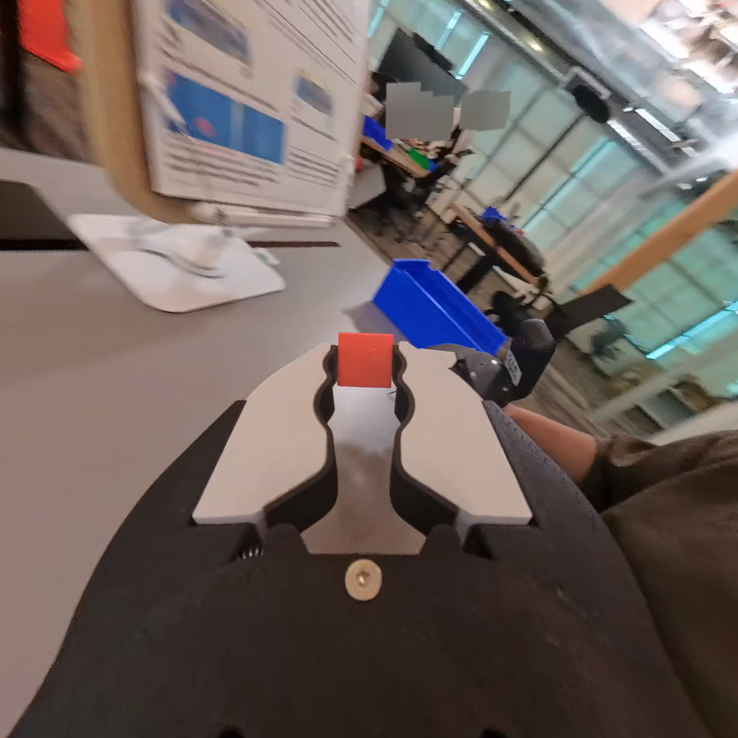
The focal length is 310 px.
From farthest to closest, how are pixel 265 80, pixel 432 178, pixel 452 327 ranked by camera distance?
pixel 432 178, pixel 452 327, pixel 265 80

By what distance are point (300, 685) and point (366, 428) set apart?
38.6 cm

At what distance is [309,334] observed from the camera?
1.580 feet

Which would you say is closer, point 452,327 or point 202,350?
point 202,350

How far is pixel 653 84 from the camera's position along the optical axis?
11.981ft

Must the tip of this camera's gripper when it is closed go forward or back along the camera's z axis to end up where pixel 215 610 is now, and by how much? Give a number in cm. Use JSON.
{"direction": "back", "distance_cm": 9.8}

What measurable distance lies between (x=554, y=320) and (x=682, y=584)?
221.0cm

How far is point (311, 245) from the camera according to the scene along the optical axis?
70.0cm

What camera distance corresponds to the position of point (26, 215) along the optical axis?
1.078 ft

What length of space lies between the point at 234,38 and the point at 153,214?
0.153m

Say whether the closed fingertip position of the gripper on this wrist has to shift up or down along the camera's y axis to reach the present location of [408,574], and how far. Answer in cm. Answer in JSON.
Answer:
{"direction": "down", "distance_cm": 4.3}

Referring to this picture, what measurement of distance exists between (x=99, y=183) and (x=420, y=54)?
6500 mm

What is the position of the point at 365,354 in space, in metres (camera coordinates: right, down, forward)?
(-0.001, -0.007, 0.141)

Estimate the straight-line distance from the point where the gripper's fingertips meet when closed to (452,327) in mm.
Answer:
491

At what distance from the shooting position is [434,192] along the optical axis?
4356 mm

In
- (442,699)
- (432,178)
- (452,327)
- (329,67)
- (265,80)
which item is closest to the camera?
(442,699)

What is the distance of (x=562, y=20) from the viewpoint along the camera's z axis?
3776mm

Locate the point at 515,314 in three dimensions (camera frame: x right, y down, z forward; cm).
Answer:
(105.1, -39.0, 222.0)

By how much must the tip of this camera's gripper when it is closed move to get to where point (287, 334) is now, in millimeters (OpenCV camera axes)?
(-118, -41, 310)

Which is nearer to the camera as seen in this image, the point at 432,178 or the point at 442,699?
the point at 442,699

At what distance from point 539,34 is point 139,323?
749.6cm

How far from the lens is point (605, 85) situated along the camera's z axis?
176.34 inches

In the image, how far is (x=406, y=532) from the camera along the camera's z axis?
1.154ft

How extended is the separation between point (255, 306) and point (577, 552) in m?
0.462

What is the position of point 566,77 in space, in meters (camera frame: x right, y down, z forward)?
(3.064, -4.511, 4.797)

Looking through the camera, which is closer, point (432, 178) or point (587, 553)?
point (587, 553)

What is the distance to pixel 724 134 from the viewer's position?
3.490 metres
